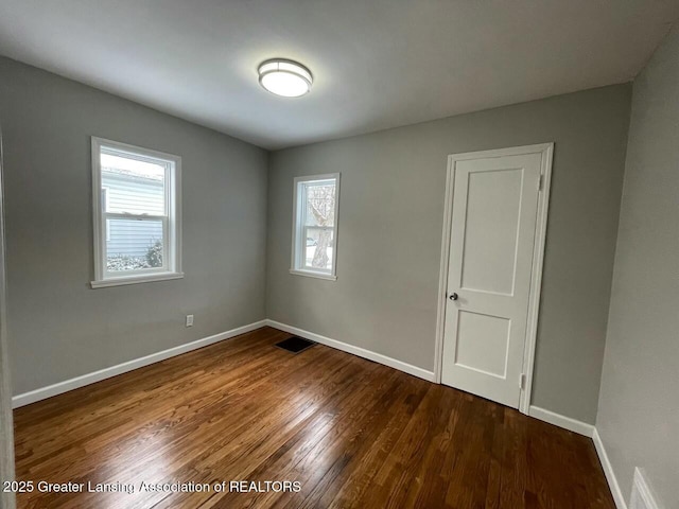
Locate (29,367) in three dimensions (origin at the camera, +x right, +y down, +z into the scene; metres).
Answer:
(-2.34, 0.85, 2.20)

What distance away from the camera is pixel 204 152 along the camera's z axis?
3.20 metres

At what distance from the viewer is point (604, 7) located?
4.60 feet

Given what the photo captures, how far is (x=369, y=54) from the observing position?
181 centimetres

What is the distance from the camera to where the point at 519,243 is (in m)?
2.31

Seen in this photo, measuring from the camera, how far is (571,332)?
2.14 metres

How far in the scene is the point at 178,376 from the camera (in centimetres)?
269

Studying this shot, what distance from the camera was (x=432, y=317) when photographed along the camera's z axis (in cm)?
276

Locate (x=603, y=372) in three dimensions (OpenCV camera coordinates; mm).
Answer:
(1827, 820, 2023)

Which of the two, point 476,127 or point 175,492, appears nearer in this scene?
point 175,492

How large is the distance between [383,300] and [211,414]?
182 centimetres

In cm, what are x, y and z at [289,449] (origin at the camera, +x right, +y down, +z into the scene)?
(-32, 125, 188)

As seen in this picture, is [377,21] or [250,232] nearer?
[377,21]

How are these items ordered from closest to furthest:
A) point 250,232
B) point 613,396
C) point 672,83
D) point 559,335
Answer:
point 672,83 → point 613,396 → point 559,335 → point 250,232

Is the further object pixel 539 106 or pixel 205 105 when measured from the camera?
pixel 205 105

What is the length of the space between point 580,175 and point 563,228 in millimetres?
384

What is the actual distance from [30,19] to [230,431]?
9.02 ft

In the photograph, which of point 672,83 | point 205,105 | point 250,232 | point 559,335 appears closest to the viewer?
point 672,83

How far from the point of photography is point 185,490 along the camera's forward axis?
1573 mm

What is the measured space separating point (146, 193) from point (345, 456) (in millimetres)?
2848

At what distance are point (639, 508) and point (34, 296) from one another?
12.7ft

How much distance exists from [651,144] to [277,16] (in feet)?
7.04

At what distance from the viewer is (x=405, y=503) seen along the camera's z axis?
1549 millimetres
